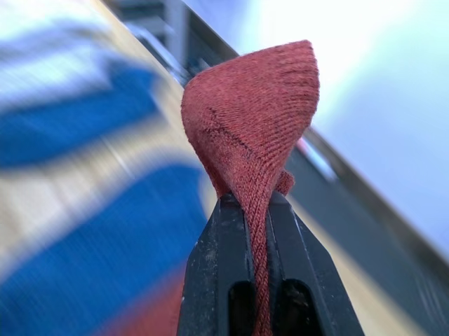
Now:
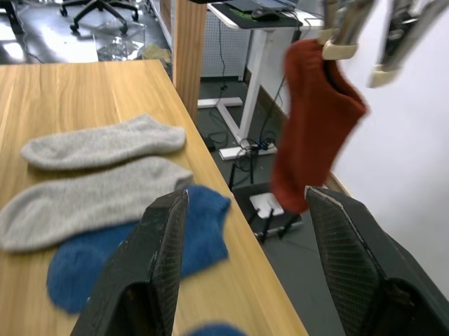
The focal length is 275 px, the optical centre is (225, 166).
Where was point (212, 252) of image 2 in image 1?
[149, 112]
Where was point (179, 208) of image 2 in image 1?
on the gripper
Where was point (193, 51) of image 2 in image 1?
out of view
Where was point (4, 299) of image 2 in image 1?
out of view
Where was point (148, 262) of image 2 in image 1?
on the gripper
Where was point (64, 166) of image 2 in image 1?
out of view
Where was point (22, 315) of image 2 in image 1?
out of view
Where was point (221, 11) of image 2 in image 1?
out of view
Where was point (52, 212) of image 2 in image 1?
out of view
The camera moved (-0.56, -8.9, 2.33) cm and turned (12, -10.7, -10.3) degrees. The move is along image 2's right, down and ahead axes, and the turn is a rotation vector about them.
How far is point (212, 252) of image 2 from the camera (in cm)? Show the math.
Same point in image 1: (149, 112)
Lens distortion: small
Without the rotation = (149, 112) rotated by (-12, 10.7, 10.3) degrees = (208, 163)
Disparity in y = 163 - 252 = -89 px
Pixels from centre = 163 - 166 = -3 px
Depth = (focal length * move down - pixels from centre * move ahead) / disparity = (275 * (-8.9) - (-3) * 2.33) / (-89) = (-2447.5 - (-6.99)) / (-89) = -2440.51 / (-89) = 27.4 cm
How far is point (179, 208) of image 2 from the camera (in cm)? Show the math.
Same point in image 1: it moves with the camera, so can't triangulate
Estimated depth ≈ 8.8 cm
